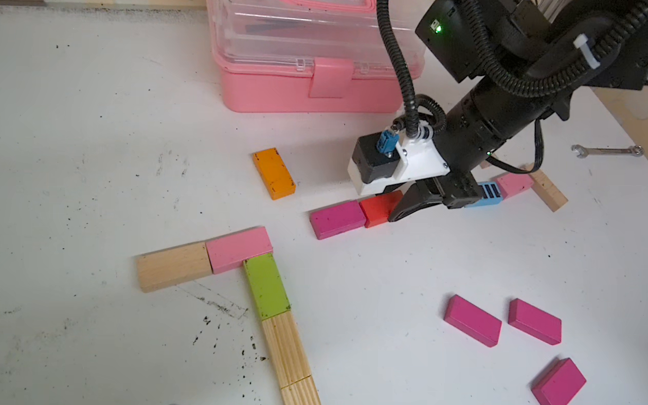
Input: I'm trying to figure out if pixel [142, 152] or pixel [553, 382] is closer to the camera. Which? Tell me briefly.
Output: Weighing pixel [142, 152] against pixel [553, 382] for camera distance, the nearer is pixel [553, 382].
Input: Which has more distance from the camera: pixel [96, 57] or pixel [147, 364]? Tell me briefly.
Output: Comparing pixel [147, 364] with pixel [96, 57], the object at greater depth is pixel [96, 57].
Input: What distance is pixel [246, 265] from the camera at? Give it in millimeters. Tell me briefly.
Output: The camera is separated from pixel [246, 265] by 344 millimetres.
Input: Find which of pixel [491, 352] and pixel [124, 153] lies farther from the camera. Tell me briefly.
Output: Of pixel [491, 352] and pixel [124, 153], the one with the larger depth is pixel [124, 153].
